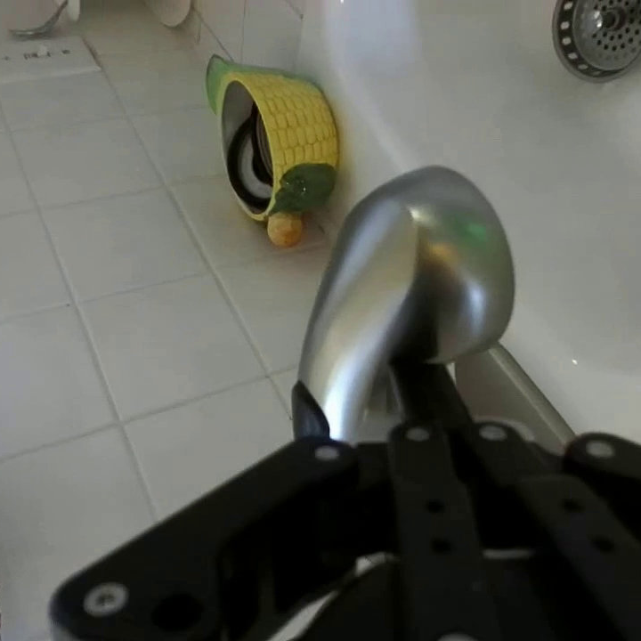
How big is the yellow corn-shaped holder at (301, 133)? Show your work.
Actual size ≈ 13.3 cm
Edge pixels: (261, 68), (303, 230)
Size in pixels = √((303 − 261)² + (230 − 68)²) = 167 px
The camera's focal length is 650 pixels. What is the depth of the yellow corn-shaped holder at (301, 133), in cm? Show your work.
Distance from the camera = focal length × actual size ÷ size in pixels = 650 × 13.3 ÷ 167 = 51.8 cm
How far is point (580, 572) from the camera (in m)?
0.083
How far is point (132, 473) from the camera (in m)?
0.425
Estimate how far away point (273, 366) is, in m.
0.491
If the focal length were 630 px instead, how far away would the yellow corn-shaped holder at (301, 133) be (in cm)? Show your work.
Distance from the camera = focal length × actual size ÷ size in pixels = 630 × 13.3 ÷ 167 = 50.2 cm
